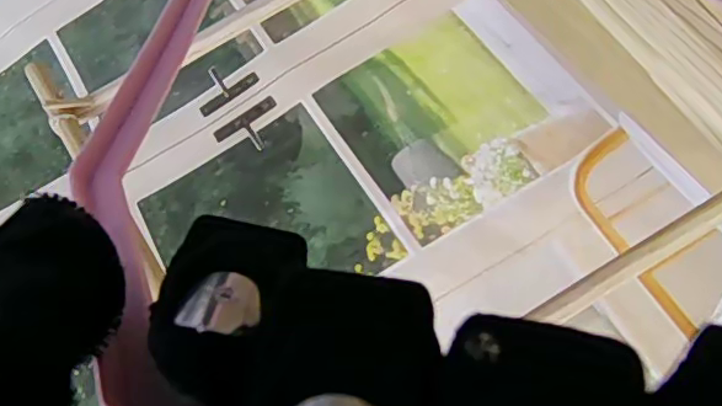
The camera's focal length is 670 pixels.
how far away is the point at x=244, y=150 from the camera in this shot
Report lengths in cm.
71cm
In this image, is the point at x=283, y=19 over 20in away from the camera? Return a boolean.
True
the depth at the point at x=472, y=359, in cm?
8cm
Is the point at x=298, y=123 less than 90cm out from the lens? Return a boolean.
True
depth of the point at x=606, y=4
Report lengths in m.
0.46m
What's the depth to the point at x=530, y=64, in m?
0.70m
